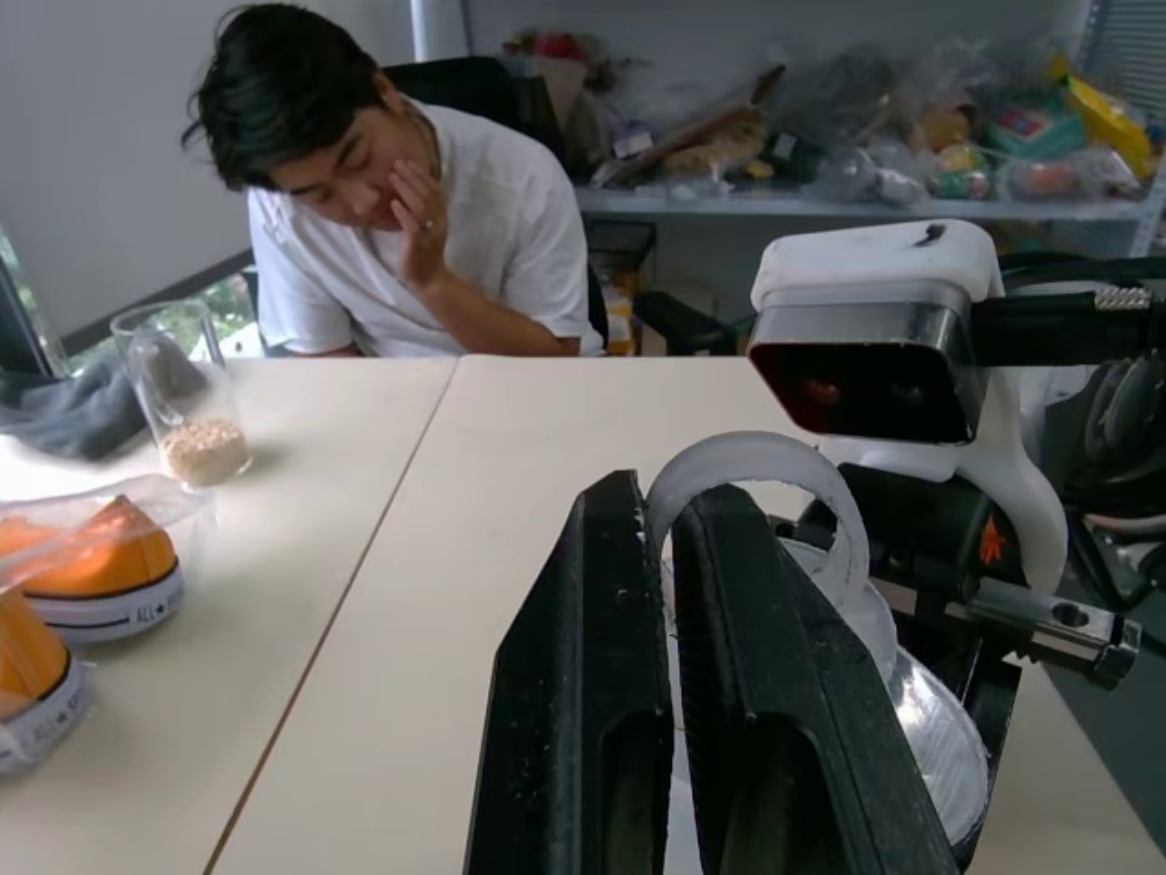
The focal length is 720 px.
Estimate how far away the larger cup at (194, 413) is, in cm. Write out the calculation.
Real size ≈ 13.3 cm
Endpoints: (154, 305), (220, 482)
Size in the image = √((220 − 154)² + (482 − 305)²) = 189 px
Depth = focal length × real size / size in the image = 720 × 13.3 / 189 = 50.7 cm
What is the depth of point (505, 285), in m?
0.98
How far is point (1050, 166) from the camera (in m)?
1.36
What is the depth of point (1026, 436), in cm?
16.7
